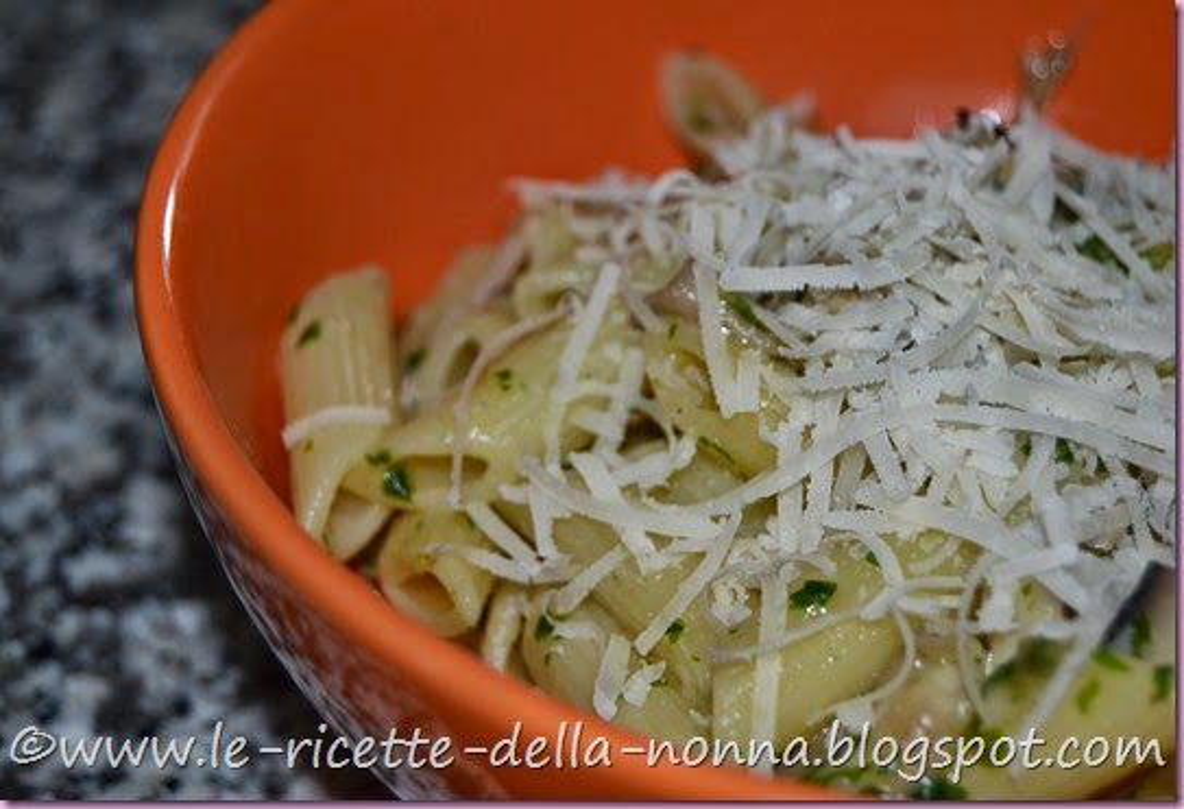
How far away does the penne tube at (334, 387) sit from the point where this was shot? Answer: It's about 36 cm away.
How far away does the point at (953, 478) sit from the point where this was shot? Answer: It's about 31 cm away.
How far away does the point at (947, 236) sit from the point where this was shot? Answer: It's about 34 cm away.
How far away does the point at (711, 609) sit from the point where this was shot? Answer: It's about 32 cm away.
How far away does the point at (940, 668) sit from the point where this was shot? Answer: It's about 30 cm away.
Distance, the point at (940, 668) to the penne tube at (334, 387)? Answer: 10 cm
